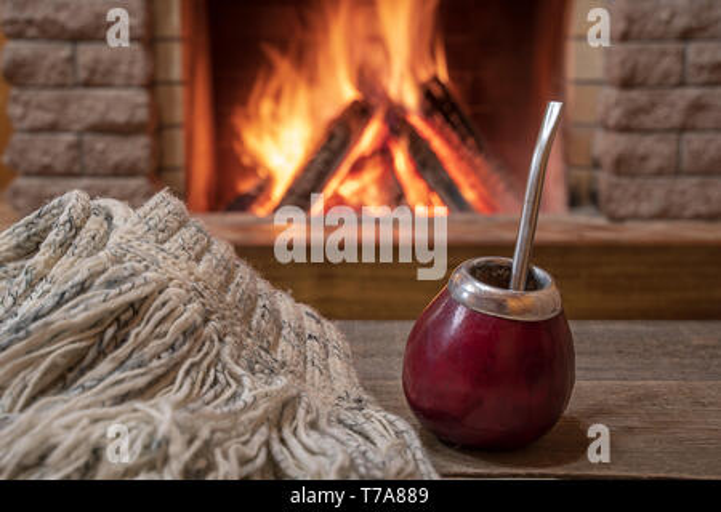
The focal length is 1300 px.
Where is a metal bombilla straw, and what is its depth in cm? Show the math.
Pixel: (534, 196)
Endpoints: (515, 288), (553, 101)
Apparent size = sqrt((553 - 515)**2 + (288 - 101)**2) = 191 px
Actual size ~ 9.5 cm
Distance from the camera = focal length * actual size / apparent size = 1300 * 9.5 / 191 = 64.7 cm
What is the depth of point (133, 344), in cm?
63.0
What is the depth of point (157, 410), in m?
0.613
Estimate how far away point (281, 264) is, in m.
0.939
